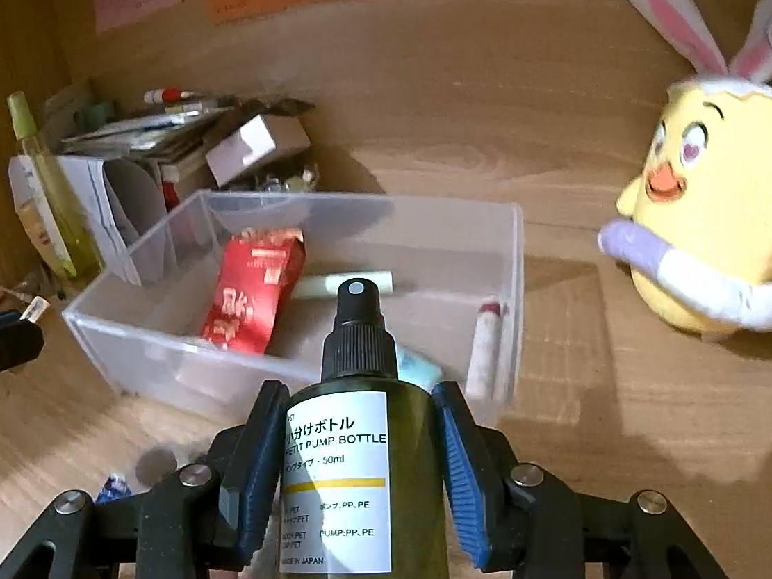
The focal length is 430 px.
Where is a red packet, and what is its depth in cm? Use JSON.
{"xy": [261, 264], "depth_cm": 30.4}
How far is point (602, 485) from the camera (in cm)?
18.0
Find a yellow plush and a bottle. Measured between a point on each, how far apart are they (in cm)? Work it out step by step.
Yellow plush: pixel (717, 208), depth ≈ 17.6 cm
Bottle: pixel (362, 518), depth ≈ 7.9 cm
Difference across the image ≈ 22.4 cm
Depth difference = 17.6 - 7.9 = 9.7 cm
Straight-line distance = sqrt(difference across the image^2 + depth difference^2) = sqrt(22.4^2 + 9.7^2) = 24.4 cm
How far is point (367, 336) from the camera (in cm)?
11.8
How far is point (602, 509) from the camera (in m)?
0.067
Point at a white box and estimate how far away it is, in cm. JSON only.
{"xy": [265, 139], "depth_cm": 34.5}
